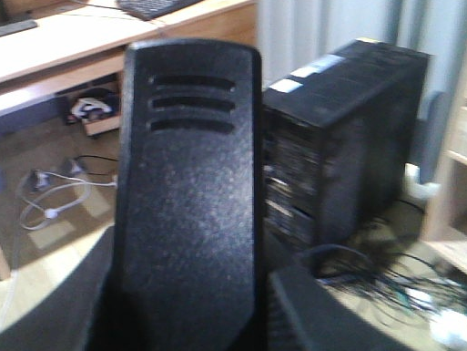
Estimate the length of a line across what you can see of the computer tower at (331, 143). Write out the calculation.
Actual size ≈ 66.9 cm
Endpoints: (310, 247), (353, 41)
Size in the image = √((353 − 310)² + (247 − 41)²) = 210 px
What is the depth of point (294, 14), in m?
1.934
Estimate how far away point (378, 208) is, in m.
1.539
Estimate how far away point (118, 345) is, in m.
0.092
